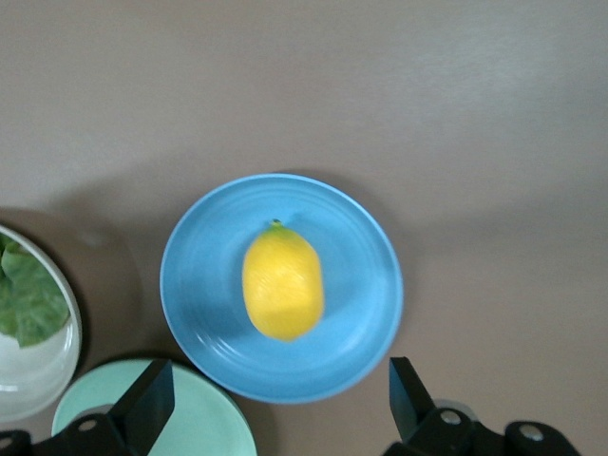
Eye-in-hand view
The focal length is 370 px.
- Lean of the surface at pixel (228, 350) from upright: 74 degrees
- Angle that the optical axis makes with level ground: 77 degrees
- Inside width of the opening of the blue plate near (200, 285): 18.9 cm
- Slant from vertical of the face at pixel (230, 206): 70 degrees
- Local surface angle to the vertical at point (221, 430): 81 degrees
